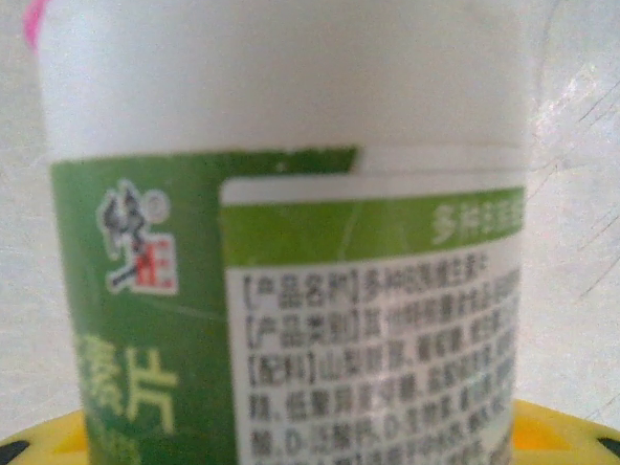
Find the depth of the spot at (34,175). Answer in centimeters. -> 12
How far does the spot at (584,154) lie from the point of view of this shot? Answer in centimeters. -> 14
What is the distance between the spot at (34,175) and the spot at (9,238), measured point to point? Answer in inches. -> 1
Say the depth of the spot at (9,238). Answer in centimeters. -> 13
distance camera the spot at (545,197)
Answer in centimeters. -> 14
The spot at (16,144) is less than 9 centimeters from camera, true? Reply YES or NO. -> NO.
